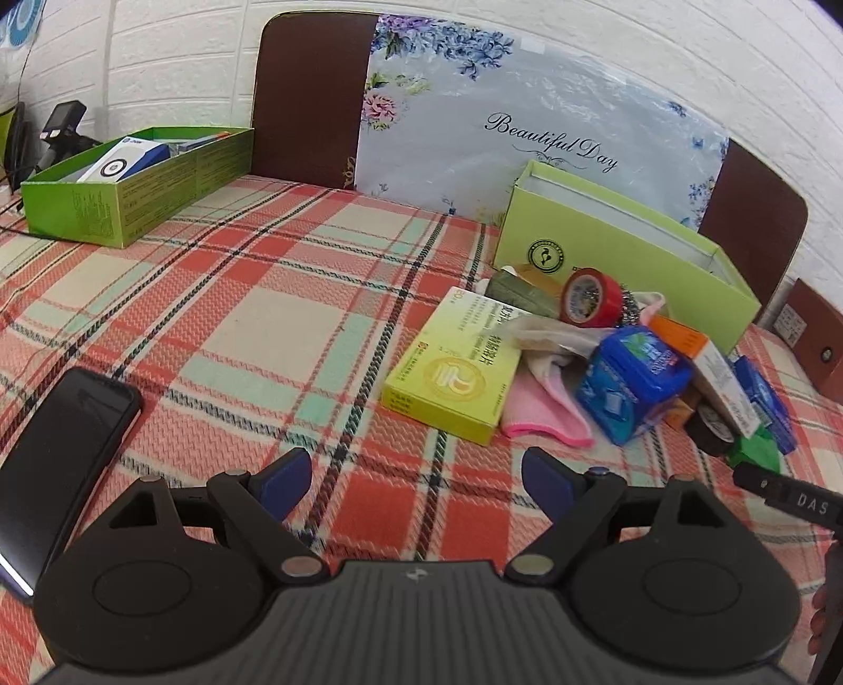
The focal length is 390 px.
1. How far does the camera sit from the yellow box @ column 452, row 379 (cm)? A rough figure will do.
The yellow box @ column 452, row 379 sits about 22 cm away.
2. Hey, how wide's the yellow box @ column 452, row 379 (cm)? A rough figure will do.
My estimate is 7 cm.
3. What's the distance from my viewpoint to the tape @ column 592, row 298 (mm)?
Roughly 255 mm from the viewpoint.
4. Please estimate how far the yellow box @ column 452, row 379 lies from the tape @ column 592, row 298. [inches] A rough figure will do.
I'd say 5 in.
